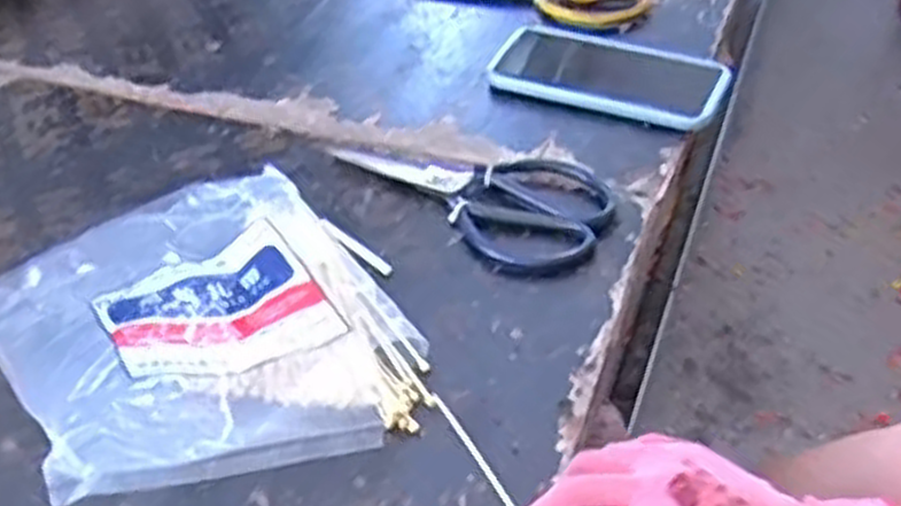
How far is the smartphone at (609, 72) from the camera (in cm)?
68.9
